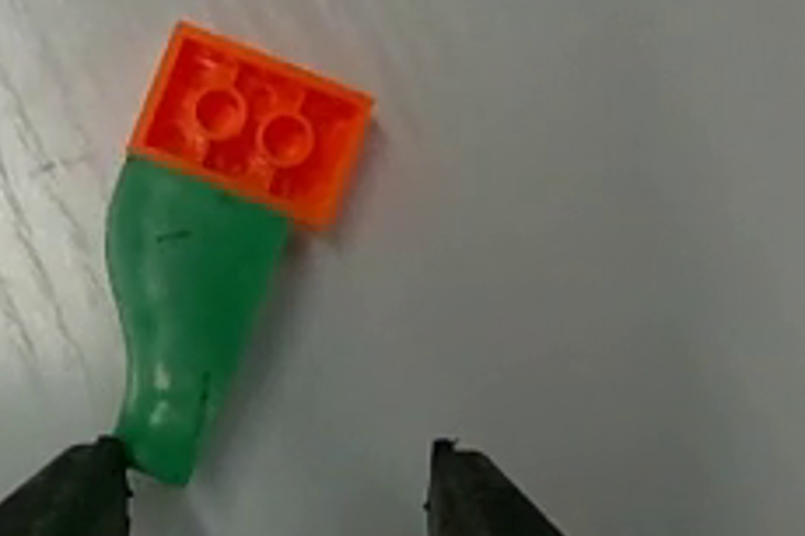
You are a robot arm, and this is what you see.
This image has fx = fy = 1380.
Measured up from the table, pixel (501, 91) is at 0.0 cm.
